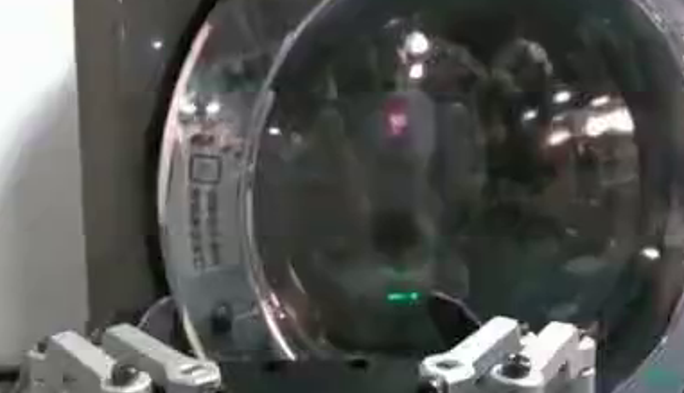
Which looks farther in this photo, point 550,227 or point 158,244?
point 550,227

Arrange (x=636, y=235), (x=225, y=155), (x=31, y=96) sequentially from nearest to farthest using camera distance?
(x=225, y=155) < (x=636, y=235) < (x=31, y=96)

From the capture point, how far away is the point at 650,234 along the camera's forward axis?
61.3cm

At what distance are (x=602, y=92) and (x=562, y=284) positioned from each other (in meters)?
0.195

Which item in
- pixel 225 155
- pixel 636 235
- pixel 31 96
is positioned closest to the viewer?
pixel 225 155

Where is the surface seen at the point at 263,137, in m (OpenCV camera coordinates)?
(-0.070, -0.052, 0.514)

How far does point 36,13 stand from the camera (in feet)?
4.117

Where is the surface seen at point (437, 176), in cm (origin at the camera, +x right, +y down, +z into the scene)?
(9.4, -2.0, 60.9)

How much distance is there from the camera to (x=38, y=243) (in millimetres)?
1307

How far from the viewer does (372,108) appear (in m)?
0.582

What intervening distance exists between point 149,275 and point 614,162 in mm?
461

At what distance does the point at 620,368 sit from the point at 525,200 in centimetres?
18.0

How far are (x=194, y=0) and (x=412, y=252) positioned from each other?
32.1 cm

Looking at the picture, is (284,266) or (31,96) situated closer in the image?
(284,266)

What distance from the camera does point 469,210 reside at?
24.57 inches

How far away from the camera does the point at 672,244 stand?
0.602 meters

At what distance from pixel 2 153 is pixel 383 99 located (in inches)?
41.83

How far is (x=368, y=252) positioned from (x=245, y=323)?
153 millimetres

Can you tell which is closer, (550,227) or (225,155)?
(225,155)

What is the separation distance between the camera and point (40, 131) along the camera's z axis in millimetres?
1284

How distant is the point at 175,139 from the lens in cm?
47.9

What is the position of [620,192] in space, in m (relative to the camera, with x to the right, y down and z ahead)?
(0.274, -0.004, 0.619)

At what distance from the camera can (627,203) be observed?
61.9cm
